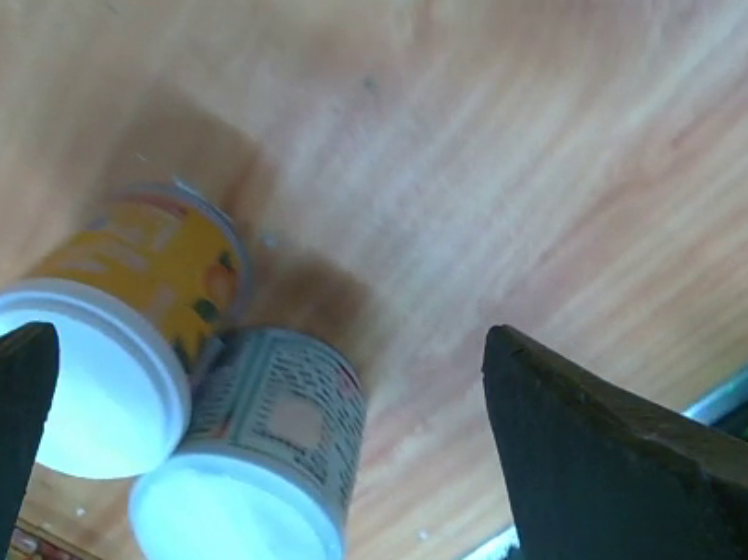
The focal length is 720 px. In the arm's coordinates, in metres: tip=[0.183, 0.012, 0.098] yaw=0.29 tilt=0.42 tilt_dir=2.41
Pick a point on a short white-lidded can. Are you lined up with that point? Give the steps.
Short white-lidded can: at (240, 518)
Going straight down, the gripper lands at: (345, 173)
Error right in the picture ≈ -0.016 m
Error up in the picture ≈ -0.081 m
Picture right, in the arm's axes = (cos(yaw), sin(yaw)) = (cos(0.29), sin(0.29)) = (0.958, 0.286)
Picture up, in the arm's axes = (-sin(yaw), cos(yaw)) = (-0.286, 0.958)
Move = error right × picture right + error up × picture up = -0.016 × (0.958, 0.286) + (-0.081) × (-0.286, 0.958) = (0.008, -0.082) m
Target = tip + move = (0.183, 0.012) + (0.008, -0.082) = (0.191, -0.070) m
Distance to move = √(0.008² + (-0.082)²) = 0.082 m
Lined up (within 0.02 m)? 0.082 ≥ 0.02, so no
